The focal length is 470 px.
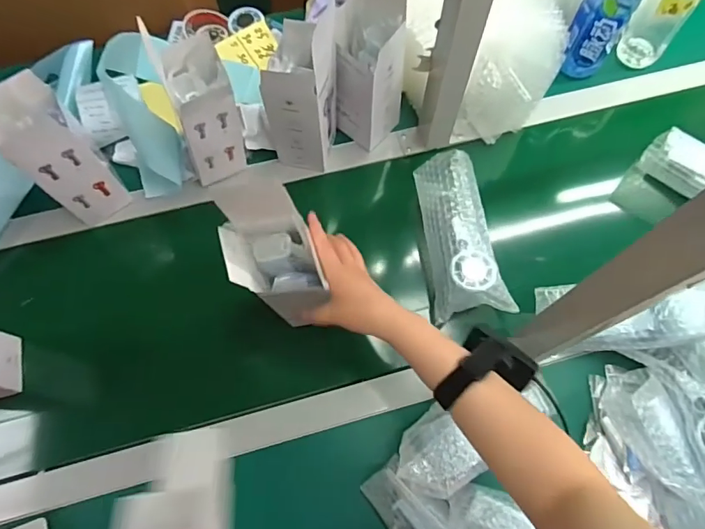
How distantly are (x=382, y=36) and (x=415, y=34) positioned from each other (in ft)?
0.344

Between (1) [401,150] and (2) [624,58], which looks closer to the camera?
(1) [401,150]

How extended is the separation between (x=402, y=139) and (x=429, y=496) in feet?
1.599

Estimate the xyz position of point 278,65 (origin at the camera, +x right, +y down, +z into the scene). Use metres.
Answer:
(-0.088, -0.237, 0.564)

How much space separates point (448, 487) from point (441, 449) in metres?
0.037

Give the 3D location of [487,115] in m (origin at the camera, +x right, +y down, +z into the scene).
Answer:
(0.194, -0.214, 0.680)

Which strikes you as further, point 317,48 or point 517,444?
point 317,48

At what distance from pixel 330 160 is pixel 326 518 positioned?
469mm

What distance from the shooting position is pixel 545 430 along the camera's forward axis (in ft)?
1.243

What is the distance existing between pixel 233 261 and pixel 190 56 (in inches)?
10.08

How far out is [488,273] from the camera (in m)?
0.587

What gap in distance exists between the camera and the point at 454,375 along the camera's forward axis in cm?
42.1

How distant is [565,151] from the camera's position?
941 millimetres

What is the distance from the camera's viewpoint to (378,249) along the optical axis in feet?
3.712

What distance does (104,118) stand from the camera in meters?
0.657

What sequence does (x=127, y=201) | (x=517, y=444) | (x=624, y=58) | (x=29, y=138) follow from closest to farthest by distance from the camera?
1. (x=517, y=444)
2. (x=29, y=138)
3. (x=127, y=201)
4. (x=624, y=58)

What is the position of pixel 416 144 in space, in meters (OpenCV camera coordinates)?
(0.097, -0.181, 0.714)

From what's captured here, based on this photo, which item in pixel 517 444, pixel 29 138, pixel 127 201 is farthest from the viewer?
pixel 127 201

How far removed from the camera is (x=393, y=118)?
2.321ft

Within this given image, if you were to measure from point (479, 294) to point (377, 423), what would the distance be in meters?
0.201

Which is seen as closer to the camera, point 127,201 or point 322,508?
point 322,508

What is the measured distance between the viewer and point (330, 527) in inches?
21.31

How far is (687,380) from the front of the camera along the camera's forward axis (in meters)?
0.513
